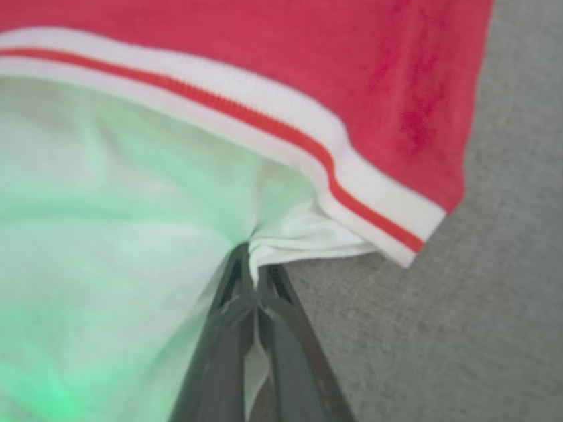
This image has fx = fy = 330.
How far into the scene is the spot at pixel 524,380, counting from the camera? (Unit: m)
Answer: Around 0.096 m
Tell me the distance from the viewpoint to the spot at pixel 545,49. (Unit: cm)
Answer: Around 10.7 cm
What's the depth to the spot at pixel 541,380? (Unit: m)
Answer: Around 0.098 m
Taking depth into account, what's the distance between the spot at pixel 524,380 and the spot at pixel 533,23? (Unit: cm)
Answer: Around 11.0 cm
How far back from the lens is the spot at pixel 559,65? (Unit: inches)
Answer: Around 4.2 in
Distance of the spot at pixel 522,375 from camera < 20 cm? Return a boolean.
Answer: True
